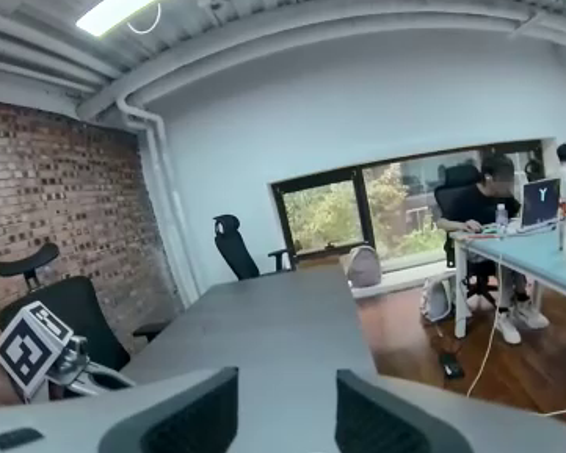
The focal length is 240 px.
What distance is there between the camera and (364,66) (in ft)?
6.697

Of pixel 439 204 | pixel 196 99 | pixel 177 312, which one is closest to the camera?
pixel 439 204

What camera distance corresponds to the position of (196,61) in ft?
5.659

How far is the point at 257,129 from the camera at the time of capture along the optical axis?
224.2cm

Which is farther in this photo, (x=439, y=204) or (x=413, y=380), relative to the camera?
(x=439, y=204)

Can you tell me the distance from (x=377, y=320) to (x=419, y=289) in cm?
66.1

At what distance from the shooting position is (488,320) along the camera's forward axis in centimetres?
131.2

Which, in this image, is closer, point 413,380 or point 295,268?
point 413,380

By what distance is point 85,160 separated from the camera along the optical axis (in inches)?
66.64

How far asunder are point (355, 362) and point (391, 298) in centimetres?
187.0

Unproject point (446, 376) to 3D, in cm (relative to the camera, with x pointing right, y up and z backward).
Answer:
(93.3, -83.8, -101.8)

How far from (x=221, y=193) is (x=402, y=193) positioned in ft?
6.116

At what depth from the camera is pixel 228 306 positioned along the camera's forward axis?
101.5 cm

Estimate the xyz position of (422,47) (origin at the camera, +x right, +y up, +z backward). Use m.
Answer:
(1.405, 1.877, -1.940)

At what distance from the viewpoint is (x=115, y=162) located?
204.2 centimetres

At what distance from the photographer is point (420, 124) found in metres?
2.073

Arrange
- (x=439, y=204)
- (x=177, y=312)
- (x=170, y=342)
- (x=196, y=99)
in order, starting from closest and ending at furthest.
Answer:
(x=170, y=342), (x=439, y=204), (x=196, y=99), (x=177, y=312)

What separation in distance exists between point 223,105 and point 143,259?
5.687ft

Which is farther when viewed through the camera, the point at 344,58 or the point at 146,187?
the point at 146,187

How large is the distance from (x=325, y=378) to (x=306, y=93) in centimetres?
234.3

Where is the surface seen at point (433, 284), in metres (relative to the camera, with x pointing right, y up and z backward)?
(1.114, -0.411, -1.530)

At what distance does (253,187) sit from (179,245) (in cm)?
94.6

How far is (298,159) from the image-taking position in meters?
2.251
